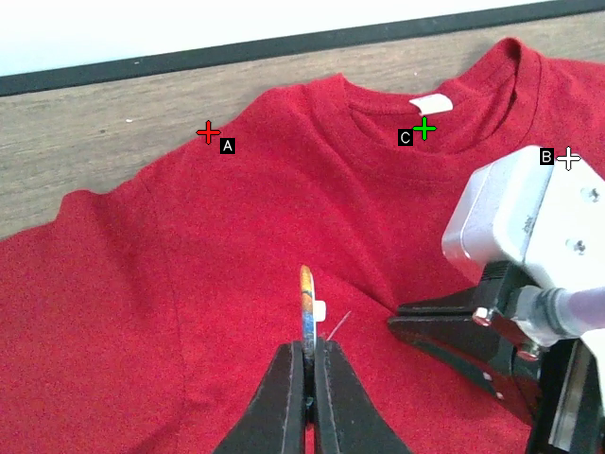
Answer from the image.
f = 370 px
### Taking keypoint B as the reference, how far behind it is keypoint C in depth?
about 16.5 centimetres

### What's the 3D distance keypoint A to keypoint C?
about 15.8 centimetres

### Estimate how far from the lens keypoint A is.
about 26.5 centimetres

